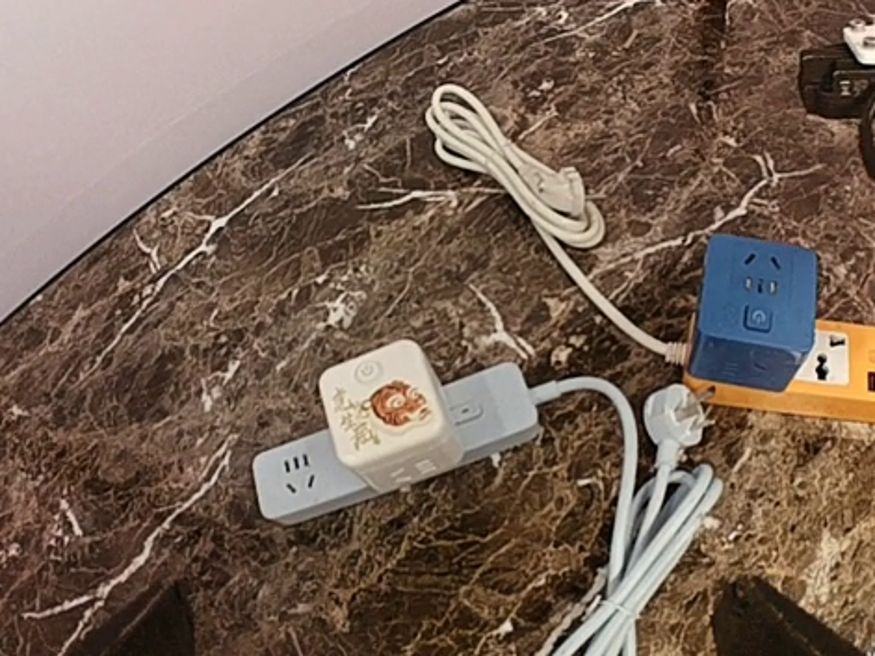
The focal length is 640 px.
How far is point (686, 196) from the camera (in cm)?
43.6
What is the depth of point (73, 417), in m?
0.46
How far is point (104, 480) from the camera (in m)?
0.42
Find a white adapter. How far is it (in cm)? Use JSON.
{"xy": [394, 435], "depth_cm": 29.8}
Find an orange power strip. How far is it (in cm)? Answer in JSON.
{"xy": [864, 374], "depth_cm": 30.7}
